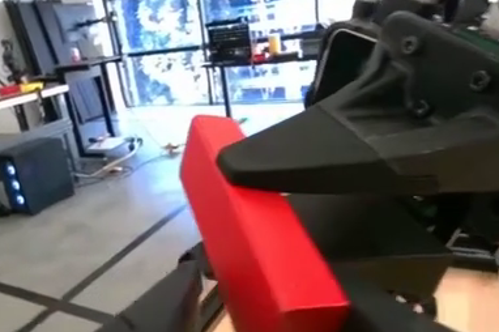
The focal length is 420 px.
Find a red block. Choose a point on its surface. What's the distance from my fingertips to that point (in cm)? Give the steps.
Where the fingertips would meet: at (251, 279), depth ≈ 11.0 cm
Red block: at (281, 293), depth ≈ 8.4 cm
Ahead = object depth - fingertip depth = 8.4 - 11.0 = -2.6 cm
Right of the fingertips ≈ 0.4 cm
Down from the fingertips ≈ -0.2 cm
Distance = sqrt(ahead^2 + right^2 + down^2) = sqrt((-2.6)^2 + 0.4^2 + (-0.2)^2) = 2.6 cm
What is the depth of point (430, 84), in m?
0.12
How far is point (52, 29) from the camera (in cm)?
424.9
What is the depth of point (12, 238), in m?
3.02
